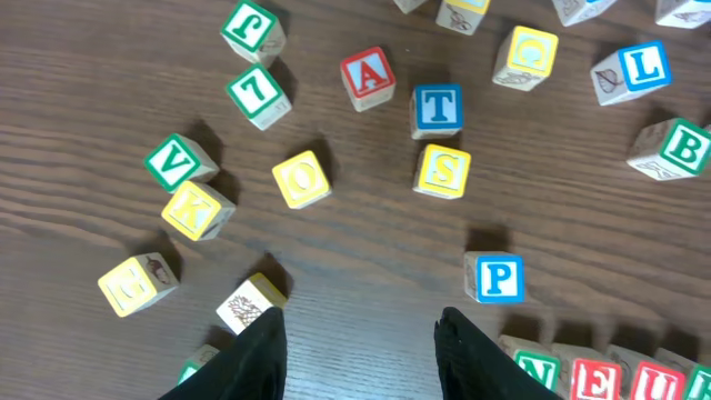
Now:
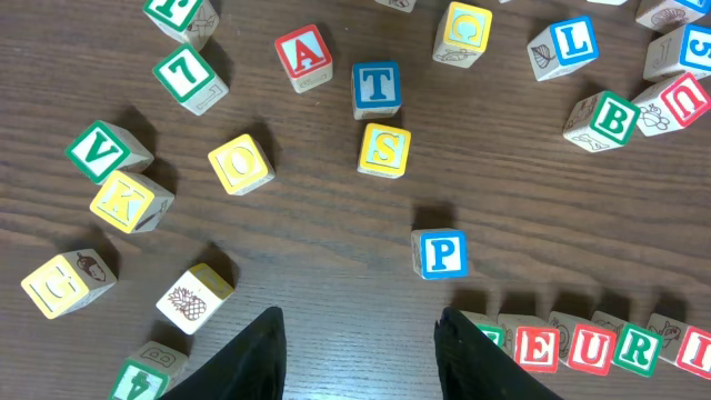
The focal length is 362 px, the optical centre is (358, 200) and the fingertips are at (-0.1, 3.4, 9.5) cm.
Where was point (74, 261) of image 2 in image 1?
[145, 264]
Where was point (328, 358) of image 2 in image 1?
[375, 375]
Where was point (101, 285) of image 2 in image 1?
[166, 287]
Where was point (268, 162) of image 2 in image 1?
[327, 178]
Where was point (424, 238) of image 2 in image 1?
[480, 261]
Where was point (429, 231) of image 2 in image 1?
[484, 254]
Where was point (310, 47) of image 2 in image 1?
[375, 68]
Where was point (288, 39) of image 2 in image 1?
[353, 60]
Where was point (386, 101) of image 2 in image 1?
[447, 123]
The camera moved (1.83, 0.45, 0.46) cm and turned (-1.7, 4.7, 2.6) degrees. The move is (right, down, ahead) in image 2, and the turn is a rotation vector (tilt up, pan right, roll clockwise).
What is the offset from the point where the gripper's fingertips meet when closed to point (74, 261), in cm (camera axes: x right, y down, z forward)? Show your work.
In image 1: (145, 264)
Lens distortion: small
Without the rotation = (145, 264) rotated by (1.7, -4.7, -2.6) degrees = (107, 267)
Parallax in x = 107 − 74 = 33 px
Pixels from centre = 107 − 358 = -251 px
Depth = (focal length × move right − pixels from centre × move ahead) ÷ parallax = (362 × 1.83 − (-251) × 0.46) ÷ 33 = (662.46 − (-115.46)) ÷ 33 = 777.92 ÷ 33 = 23.6 cm
Right of the camera ≈ -18.7 cm
Down from the camera ≈ 4.0 cm
From the fingertips = (right, down, depth) − fingertips = (-18.7, 4.0, 23.6) − (-0.1, 3.4, 9.5) = (-18.6, 0.6, 14.1) cm
Would the fingertips close on that exact spot? no
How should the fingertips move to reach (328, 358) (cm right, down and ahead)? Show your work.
In image 1: (375, 375)
Lens distortion: small
Without the rotation = (375, 375) rotated by (1.7, -4.7, -2.6) degrees = (353, 361)
Parallax in x = 353 − 328 = 25 px
Pixels from centre = 353 − 358 = -5 px
Depth = (focal length × move right − pixels from centre × move ahead) ÷ parallax = (362 × 1.83 − (-5) × 0.46) ÷ 25 = (662.46 − (-2.3)) ÷ 25 = 664.76 ÷ 25 = 26.6 cm
Right of the camera = (x − centre x) × depth ÷ focal length = (328 − 358) × 26.6 ÷ 362 = -2.2 cm
Down from the camera = (y − centre y) × depth ÷ focal length = (358 − 200) × 26.6 ÷ 362 = 11.6 cm
From the fingertips = (right, down, depth) − fingertips = (-2.2, 11.6, 26.6) − (-0.1, 3.4, 9.5) = (-2.1, 8.2, 17.1) cm
Would the fingertips close on that exact spot? no
